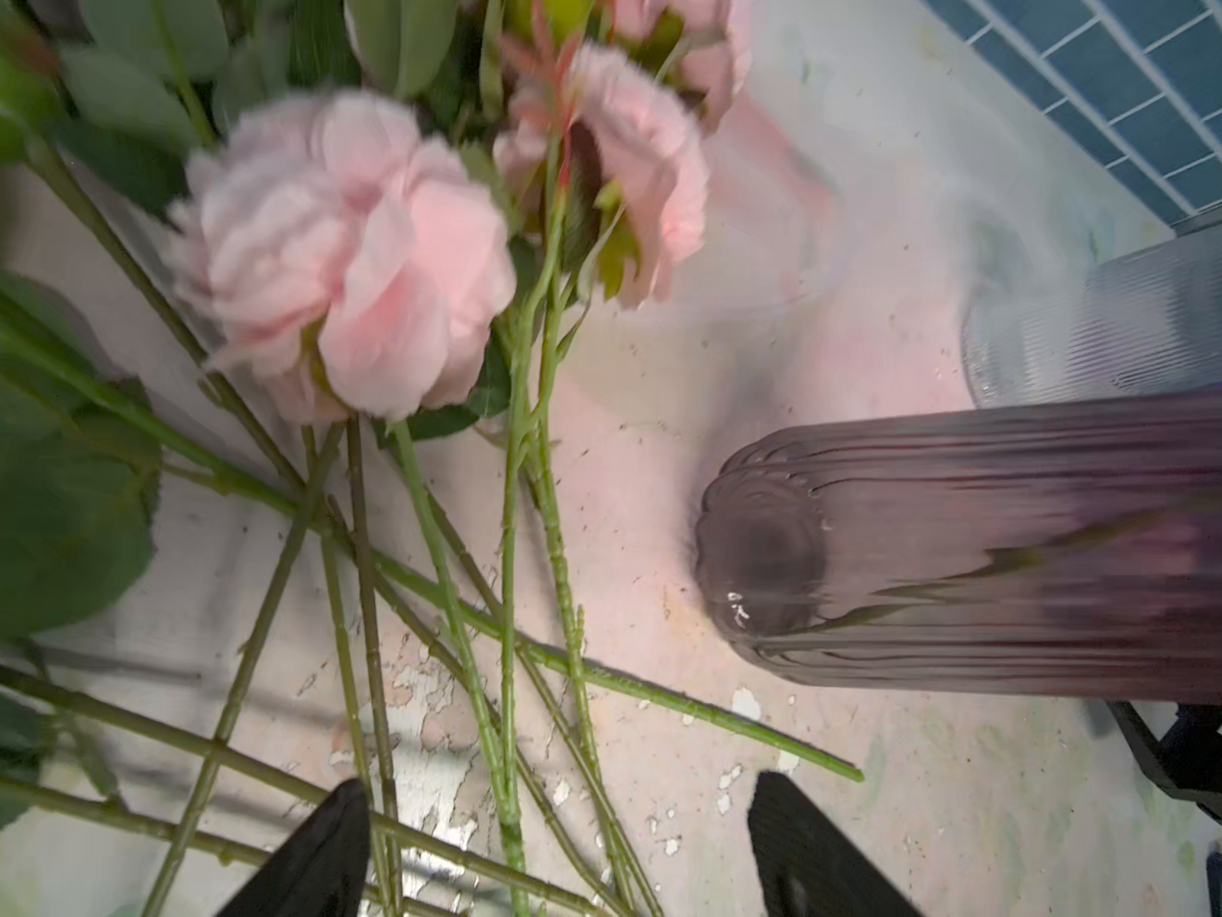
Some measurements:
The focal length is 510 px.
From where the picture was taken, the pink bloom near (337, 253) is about 4.1 inches away.
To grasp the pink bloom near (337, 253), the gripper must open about 2.7 inches.
